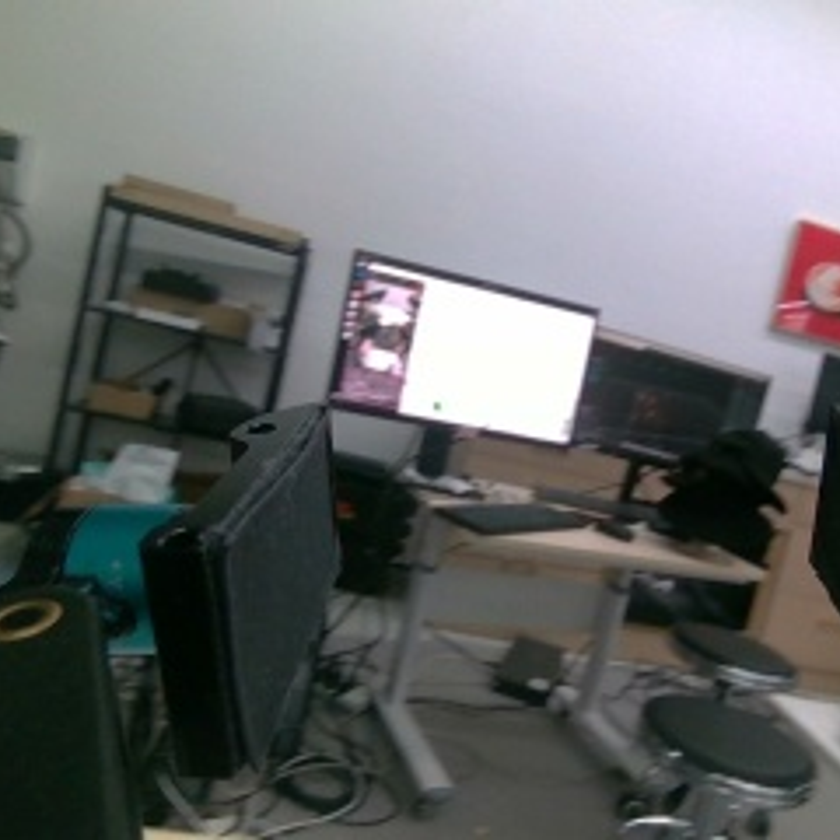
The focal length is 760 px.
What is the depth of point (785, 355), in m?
3.551
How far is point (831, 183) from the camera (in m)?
3.491
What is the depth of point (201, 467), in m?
2.832
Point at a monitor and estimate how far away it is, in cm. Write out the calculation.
Position in the image: (470, 351)
Edges: (342, 327), (586, 376)
Size in the image = √((586 − 342)² + (376 − 327)²) = 249 px
Physical size ≈ 62.3 cm
Distance = focal length × physical size ÷ size in the image = 760 × 62.3 ÷ 249 = 190.2 cm
